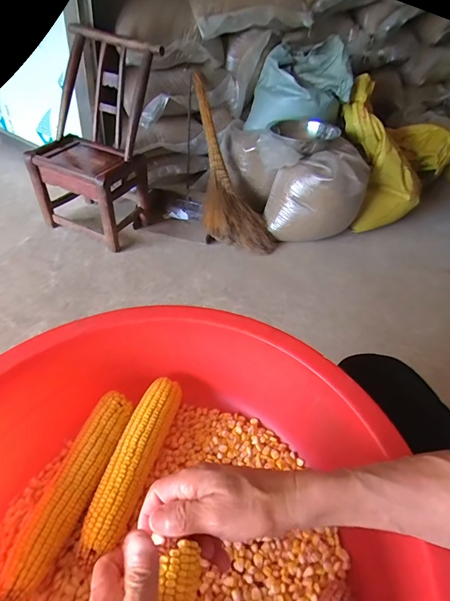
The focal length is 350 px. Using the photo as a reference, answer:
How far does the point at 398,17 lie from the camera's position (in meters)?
1.239

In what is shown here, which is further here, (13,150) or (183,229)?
(13,150)

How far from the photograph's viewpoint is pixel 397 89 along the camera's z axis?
5.400 feet

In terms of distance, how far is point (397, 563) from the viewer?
335 millimetres

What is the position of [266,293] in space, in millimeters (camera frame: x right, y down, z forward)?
(152, -26, 1273)

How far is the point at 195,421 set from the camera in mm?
512

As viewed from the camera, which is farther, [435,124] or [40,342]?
[435,124]

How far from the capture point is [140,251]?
1344 millimetres

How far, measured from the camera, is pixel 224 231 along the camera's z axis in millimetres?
1361

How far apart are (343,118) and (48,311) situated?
140.9cm

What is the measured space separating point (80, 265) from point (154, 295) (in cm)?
28.0

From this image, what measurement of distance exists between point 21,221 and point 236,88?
106.3 centimetres

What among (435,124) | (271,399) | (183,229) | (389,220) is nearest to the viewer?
(271,399)

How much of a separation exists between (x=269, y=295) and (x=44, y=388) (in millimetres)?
914

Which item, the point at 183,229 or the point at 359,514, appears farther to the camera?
the point at 183,229

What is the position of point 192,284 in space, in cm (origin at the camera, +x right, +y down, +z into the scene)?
(-12.1, -6.0, 129.6)

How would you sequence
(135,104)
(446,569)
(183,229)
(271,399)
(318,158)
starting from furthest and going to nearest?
(183,229)
(318,158)
(135,104)
(271,399)
(446,569)

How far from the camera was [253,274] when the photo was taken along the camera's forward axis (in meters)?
1.315

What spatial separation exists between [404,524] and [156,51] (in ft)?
4.210

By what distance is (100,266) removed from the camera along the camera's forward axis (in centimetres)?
123.6

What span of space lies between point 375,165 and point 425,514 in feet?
5.153

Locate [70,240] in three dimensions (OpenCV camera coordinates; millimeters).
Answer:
(-594, -230, 1355)

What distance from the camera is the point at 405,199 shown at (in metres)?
1.633
